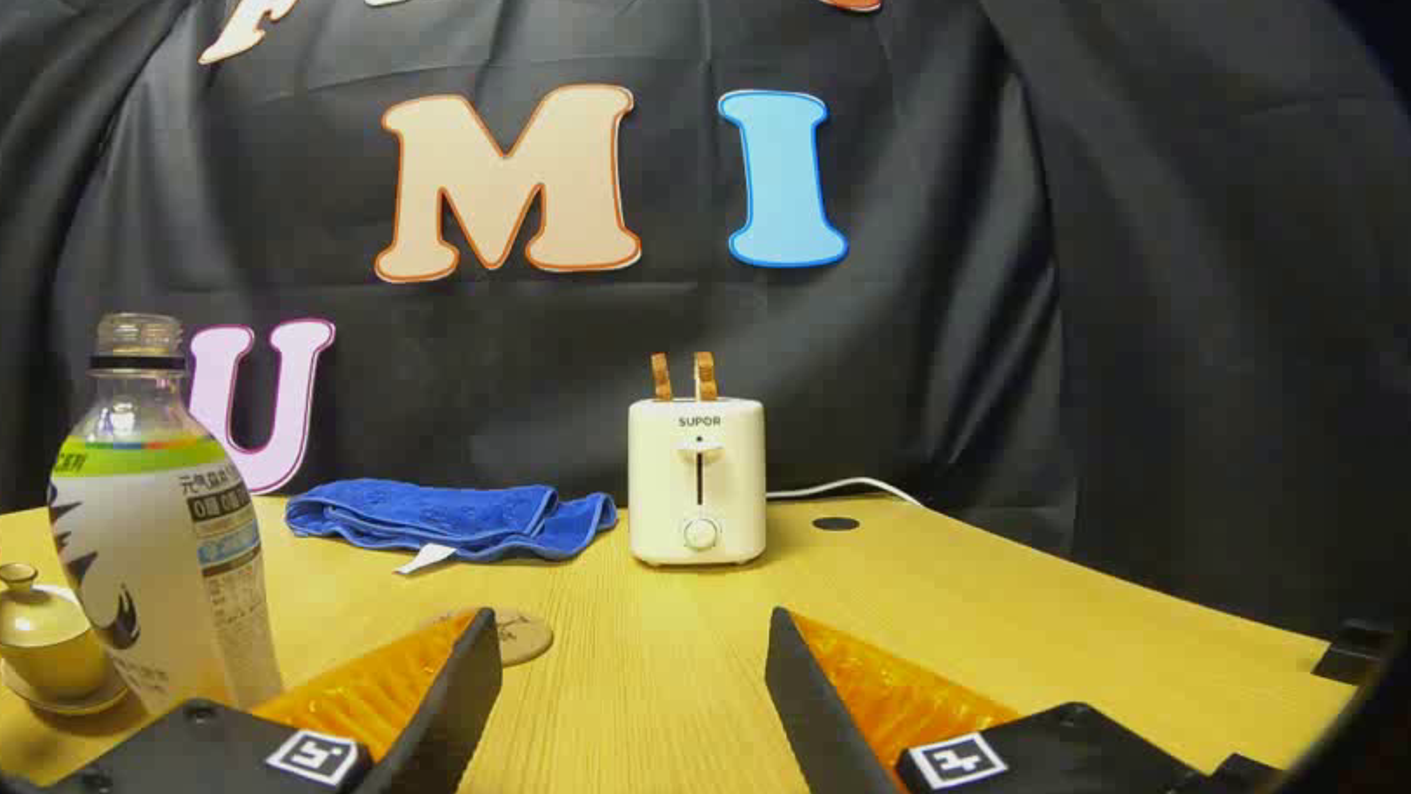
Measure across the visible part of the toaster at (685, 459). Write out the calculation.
Real size ≈ 12.5 cm
Endpoints: (626, 461), (765, 458)
Size in the image = sqrt((765 - 626)^2 + (461 - 458)^2) = 139 px
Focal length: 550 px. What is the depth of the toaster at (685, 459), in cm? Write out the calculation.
Distance from the camera = focal length * real size / size in the image = 550 * 12.5 / 139 = 49.5 cm
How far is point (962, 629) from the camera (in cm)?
30.1
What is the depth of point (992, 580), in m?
0.377
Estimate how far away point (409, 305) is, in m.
0.720
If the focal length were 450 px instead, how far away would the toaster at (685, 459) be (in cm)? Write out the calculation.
Distance from the camera = focal length * real size / size in the image = 450 * 12.5 / 139 = 40.5 cm
